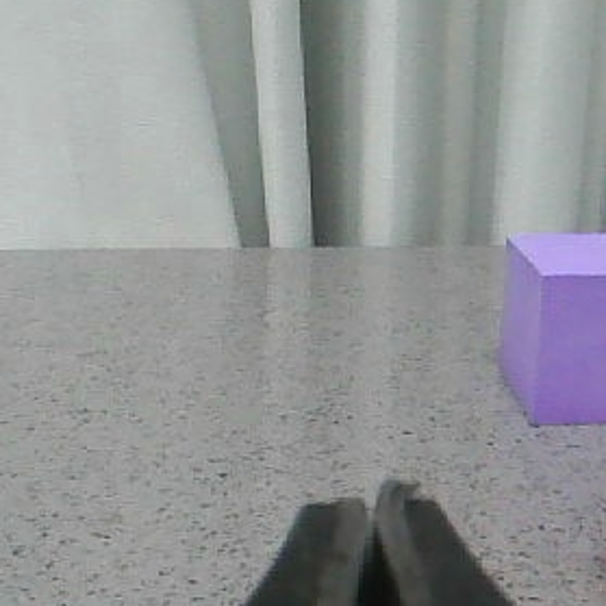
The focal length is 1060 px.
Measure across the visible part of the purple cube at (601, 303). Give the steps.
Physical span ≈ 7.9 cm
Endpoints: (601, 233), (601, 422)
Span in pixels = 422 - 233 = 189 px
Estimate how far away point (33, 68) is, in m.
0.616
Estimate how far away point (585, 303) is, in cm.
38.8
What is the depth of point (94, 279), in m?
0.584
